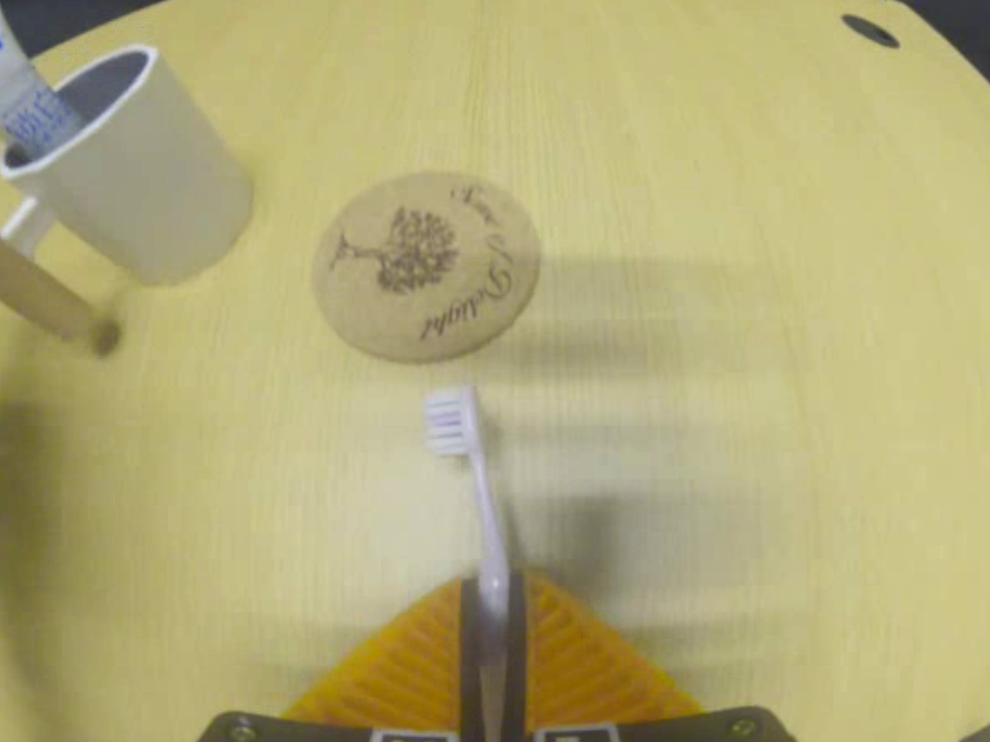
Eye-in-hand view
Would you say the coaster is wider than 16 cm? (yes/no) Answer: no
So which is further, the coaster or the white toothbrush? Answer: the coaster
